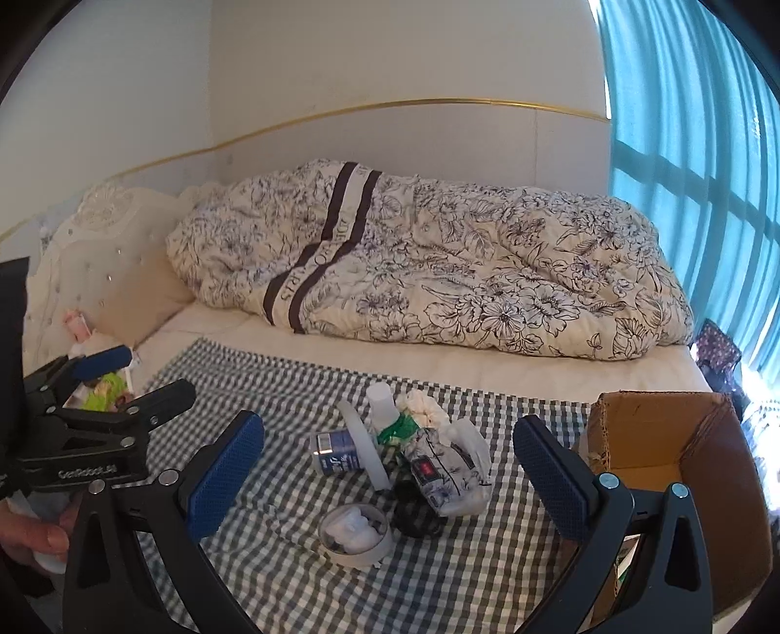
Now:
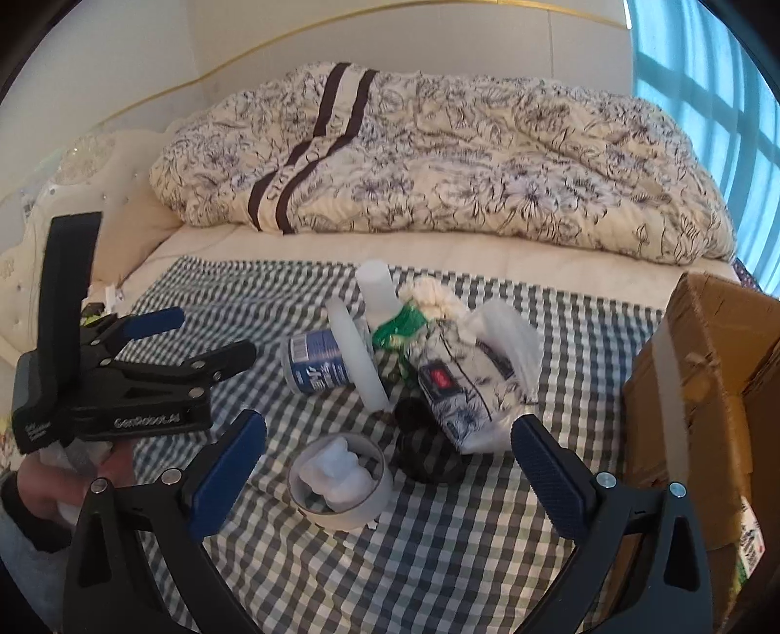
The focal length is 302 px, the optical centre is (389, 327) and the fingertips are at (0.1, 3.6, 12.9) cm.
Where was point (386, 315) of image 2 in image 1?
[387, 422]
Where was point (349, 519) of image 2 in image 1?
[361, 560]
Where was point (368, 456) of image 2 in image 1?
[374, 519]
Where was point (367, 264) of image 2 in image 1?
[374, 385]
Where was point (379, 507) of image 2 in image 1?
[382, 553]
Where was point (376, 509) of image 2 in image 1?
[380, 554]
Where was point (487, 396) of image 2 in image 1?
[457, 480]
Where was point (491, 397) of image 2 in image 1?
[460, 480]
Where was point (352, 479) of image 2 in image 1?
[364, 533]
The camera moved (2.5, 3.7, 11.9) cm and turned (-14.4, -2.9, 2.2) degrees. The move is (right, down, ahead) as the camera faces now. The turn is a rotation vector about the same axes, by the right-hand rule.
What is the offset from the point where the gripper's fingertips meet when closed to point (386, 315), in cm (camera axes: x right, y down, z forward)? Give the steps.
Match in image 1: (387, 422)
Lens distortion: too large to triangulate
Depth by eye: about 30.7 cm
Right of the camera = (x - centre x) * depth / focal length = (386 - 389) * 30.7 / 302 = -0.3 cm
Down from the camera = (y - centre y) * depth / focal length = (315 - 327) * 30.7 / 302 = -1.2 cm
From the fingertips = (right, down, depth) - fingertips = (-0.3, -1.2, 30.7) - (0.1, 3.6, 12.9) = (-0.4, -4.8, 17.8) cm
If I closed now, would that point be between the fingertips? no
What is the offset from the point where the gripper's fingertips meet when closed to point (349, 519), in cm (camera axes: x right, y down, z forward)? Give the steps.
Match in image 1: (361, 560)
Lens distortion: too large to triangulate
Depth by eye: about 18.3 cm
Right of the camera: about -2.9 cm
Down from the camera: about 13.7 cm
From the fingertips = (right, down, depth) - fingertips = (-2.9, 13.7, 18.3) - (0.1, 3.6, 12.9) = (-3.0, 10.1, 5.4) cm
If I closed now, would that point be between the fingertips? no
